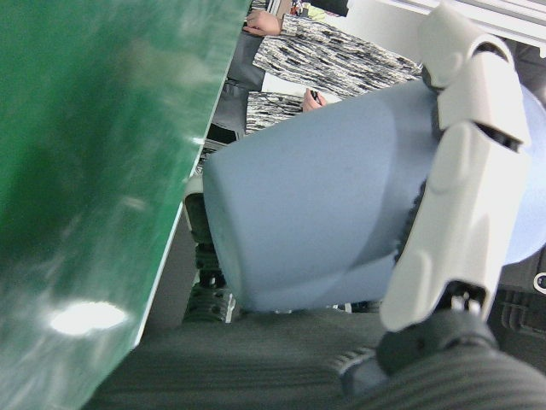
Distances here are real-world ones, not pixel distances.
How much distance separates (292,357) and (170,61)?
0.484ft

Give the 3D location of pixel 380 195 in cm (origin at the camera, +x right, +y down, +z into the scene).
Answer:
(3.0, -0.4, 11.3)

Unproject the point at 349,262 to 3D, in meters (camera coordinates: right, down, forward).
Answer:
(0.023, 0.017, 0.122)

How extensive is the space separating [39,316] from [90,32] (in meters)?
0.100

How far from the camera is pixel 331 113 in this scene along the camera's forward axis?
13.0cm

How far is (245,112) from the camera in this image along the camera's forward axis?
1.320 metres

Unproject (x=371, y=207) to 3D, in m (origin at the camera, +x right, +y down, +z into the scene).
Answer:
(0.028, 0.000, 0.115)

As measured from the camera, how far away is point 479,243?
0.077 metres

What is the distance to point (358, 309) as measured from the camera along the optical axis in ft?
0.445

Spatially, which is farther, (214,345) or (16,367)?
(16,367)

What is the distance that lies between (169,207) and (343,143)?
15.3 centimetres

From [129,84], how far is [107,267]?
83 mm

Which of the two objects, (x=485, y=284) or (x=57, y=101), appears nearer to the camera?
(x=485, y=284)

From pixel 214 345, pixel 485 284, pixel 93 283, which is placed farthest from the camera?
pixel 93 283

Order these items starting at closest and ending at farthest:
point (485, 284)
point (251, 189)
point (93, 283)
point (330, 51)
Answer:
point (485, 284) → point (251, 189) → point (93, 283) → point (330, 51)

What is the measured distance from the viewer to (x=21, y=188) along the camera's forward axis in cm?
11.3

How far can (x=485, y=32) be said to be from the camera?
90 millimetres

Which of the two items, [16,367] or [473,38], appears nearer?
[473,38]

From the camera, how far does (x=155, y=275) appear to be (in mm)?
253

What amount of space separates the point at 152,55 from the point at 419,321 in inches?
5.64

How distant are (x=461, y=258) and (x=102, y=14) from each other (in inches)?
4.88

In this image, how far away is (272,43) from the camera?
4.121 feet

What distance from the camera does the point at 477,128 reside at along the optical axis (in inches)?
3.27
